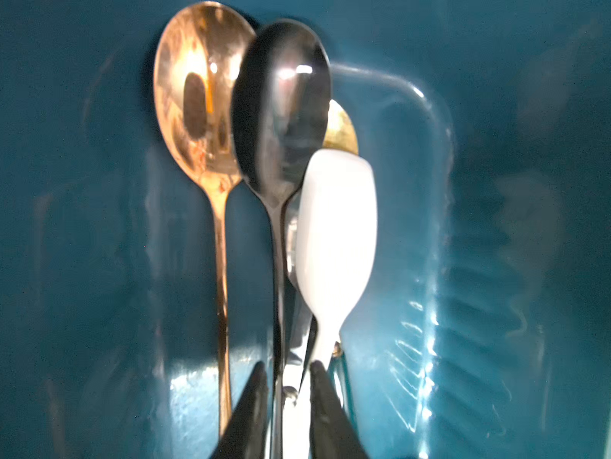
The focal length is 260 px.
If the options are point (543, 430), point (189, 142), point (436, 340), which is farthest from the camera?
point (436, 340)

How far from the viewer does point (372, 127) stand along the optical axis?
0.383 feet

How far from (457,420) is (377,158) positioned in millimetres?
129

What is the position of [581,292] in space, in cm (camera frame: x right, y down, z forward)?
(10.0, 2.1, 10.4)

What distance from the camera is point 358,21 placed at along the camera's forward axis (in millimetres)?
97

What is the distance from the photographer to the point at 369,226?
94mm

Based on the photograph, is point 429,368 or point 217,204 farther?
point 429,368

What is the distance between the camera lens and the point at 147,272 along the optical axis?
93 mm

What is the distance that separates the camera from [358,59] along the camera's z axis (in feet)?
0.355

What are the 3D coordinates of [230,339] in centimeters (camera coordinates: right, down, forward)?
(-3.2, 4.3, 10.7)

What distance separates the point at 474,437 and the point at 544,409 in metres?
0.035

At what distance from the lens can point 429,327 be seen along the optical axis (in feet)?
0.467

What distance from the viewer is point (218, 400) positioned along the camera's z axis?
108 mm

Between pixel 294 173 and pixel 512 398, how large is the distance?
0.132 metres

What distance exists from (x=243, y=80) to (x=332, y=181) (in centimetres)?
4.5

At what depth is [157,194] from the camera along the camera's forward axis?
0.091 m

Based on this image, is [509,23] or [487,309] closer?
[509,23]
